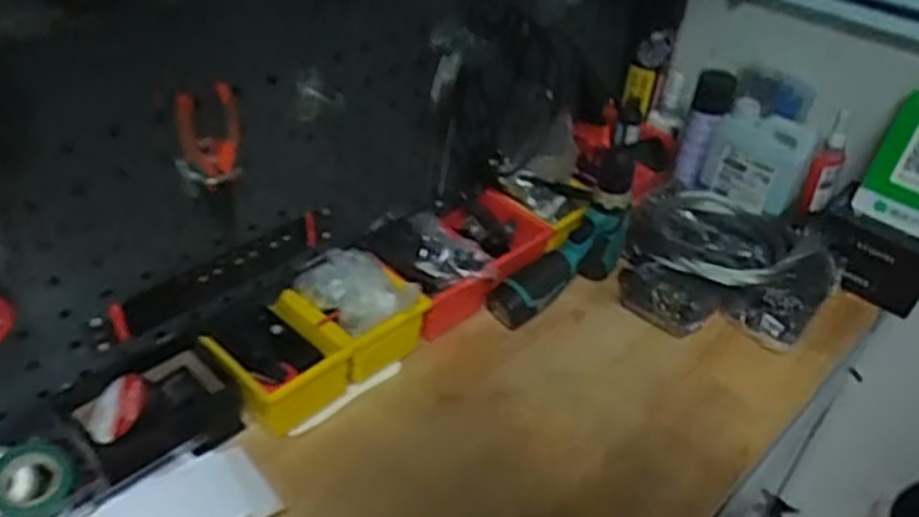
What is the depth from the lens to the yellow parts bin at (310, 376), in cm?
81.1
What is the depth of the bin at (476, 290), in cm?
94.6
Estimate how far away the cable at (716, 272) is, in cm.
97.1
